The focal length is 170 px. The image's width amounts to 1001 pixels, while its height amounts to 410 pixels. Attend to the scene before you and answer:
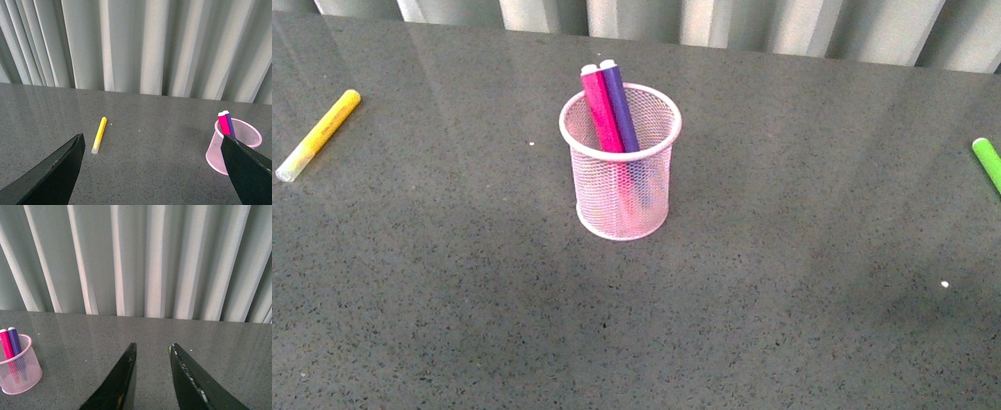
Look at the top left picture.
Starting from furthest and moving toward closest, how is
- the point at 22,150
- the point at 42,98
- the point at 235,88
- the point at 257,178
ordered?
the point at 235,88
the point at 42,98
the point at 22,150
the point at 257,178

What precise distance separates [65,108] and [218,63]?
557 mm

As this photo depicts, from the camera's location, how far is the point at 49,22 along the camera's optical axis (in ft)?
1.83

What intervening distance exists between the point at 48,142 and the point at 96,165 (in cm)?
15.1

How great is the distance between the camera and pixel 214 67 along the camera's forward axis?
61.6cm

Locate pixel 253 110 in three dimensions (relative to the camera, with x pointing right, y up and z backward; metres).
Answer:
(0.430, -0.021, -0.616)

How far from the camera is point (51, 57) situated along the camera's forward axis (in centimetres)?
61.0

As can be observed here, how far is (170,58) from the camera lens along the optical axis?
63.1cm

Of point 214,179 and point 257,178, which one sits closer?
point 257,178

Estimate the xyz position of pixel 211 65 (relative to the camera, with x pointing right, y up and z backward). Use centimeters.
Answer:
(27.9, 14.7, -62.5)

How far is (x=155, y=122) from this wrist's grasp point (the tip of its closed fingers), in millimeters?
430

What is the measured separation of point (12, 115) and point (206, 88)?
0.69 metres

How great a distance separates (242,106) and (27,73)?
33.67 inches

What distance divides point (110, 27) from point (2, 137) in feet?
1.45

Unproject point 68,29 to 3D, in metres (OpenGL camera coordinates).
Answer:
(-0.220, 0.246, -0.549)

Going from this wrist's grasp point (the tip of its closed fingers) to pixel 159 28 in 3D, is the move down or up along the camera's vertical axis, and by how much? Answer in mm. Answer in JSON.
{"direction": "up", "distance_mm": 264}

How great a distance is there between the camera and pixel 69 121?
516mm

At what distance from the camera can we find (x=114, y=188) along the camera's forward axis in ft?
1.11

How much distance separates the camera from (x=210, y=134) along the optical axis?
49.0 cm

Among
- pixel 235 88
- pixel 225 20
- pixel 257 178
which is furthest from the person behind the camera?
pixel 235 88

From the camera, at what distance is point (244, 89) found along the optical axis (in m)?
0.65

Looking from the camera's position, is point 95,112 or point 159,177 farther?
point 95,112

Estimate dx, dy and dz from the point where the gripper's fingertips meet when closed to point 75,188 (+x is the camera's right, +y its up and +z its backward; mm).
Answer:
(-131, -143, -234)

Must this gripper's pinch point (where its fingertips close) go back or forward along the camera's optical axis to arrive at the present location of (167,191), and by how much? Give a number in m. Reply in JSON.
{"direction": "forward", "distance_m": 0.236}

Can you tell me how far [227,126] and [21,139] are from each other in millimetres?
504

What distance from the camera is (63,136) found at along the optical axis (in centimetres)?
45.7
